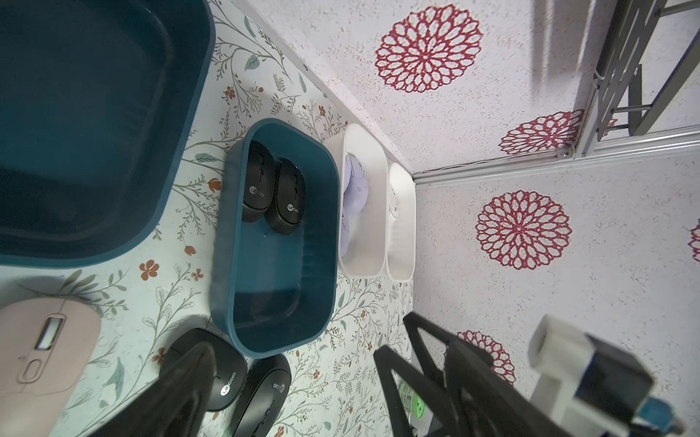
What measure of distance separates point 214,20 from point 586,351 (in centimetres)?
44.7

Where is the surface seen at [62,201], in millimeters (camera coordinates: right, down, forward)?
(-211, -11, 190)

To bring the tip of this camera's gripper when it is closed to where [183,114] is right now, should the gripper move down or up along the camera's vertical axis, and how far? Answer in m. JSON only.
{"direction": "up", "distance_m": 0.133}

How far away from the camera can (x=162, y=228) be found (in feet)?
0.790

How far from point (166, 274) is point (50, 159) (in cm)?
12.1

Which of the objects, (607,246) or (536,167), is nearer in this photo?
(607,246)

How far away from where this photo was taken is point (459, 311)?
74.2cm

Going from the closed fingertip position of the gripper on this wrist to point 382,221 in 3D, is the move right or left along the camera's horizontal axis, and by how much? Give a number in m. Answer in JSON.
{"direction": "right", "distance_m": 0.102}

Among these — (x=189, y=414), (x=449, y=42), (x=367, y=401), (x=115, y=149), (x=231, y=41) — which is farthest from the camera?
(x=367, y=401)

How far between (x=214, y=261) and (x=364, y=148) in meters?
0.336

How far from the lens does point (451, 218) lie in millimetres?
804

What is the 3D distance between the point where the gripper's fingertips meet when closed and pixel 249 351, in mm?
182

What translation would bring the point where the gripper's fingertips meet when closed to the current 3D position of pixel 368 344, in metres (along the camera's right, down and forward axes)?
(0.078, 0.213, 0.442)

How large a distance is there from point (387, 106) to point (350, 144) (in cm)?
17.5

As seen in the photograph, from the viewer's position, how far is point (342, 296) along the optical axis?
1.539 feet

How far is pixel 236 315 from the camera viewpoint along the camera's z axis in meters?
0.293

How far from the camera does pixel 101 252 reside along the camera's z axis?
162 millimetres

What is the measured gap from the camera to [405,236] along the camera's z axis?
2.073ft

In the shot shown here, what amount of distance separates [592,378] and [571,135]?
0.682 metres

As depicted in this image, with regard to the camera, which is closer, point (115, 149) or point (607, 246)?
point (115, 149)

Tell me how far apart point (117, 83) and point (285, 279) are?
0.889 feet

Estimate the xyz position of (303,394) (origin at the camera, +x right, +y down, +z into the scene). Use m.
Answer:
(-0.046, 0.260, 0.382)

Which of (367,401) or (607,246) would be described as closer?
(367,401)

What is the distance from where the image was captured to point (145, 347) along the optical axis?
0.224 metres

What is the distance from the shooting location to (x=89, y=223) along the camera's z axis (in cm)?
20.1

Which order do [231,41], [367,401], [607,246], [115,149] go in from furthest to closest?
[607,246], [367,401], [231,41], [115,149]

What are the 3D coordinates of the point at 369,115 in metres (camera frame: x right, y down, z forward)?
(0.086, -0.229, 0.589)
